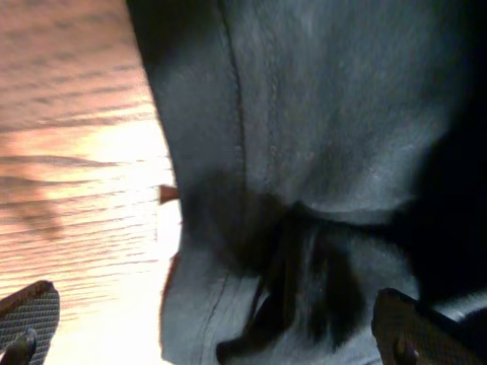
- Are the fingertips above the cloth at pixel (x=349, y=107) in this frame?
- No.
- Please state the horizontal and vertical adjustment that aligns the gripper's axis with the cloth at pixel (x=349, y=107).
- Right by 4 cm; up by 5 cm.
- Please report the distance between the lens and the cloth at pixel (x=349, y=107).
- 9 cm.
